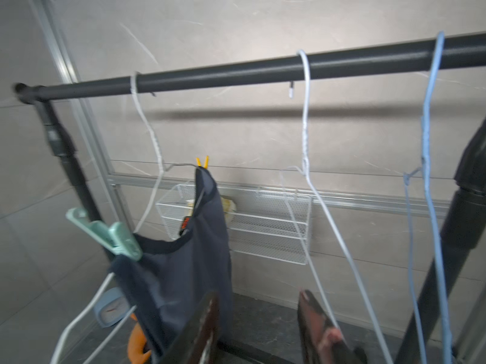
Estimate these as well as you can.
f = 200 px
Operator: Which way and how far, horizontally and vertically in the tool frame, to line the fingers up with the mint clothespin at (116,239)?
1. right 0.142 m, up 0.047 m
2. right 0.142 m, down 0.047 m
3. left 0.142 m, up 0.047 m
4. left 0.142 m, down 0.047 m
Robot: 4
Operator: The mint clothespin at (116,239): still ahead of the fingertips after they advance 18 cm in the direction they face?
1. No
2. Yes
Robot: 1
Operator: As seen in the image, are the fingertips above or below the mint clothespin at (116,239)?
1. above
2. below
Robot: 2
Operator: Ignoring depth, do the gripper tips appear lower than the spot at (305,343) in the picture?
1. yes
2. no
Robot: 2
